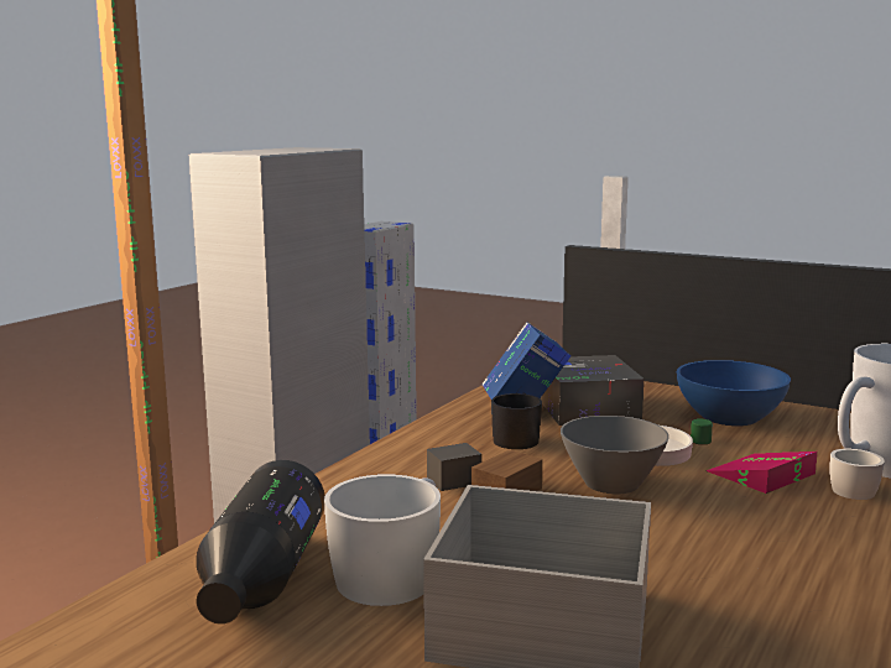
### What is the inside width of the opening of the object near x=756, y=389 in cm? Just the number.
11.8

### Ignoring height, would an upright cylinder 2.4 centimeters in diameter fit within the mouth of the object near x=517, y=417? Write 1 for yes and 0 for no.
1

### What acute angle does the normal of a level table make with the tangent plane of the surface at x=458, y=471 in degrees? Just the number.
0

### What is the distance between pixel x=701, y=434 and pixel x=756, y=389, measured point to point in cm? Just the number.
15.6

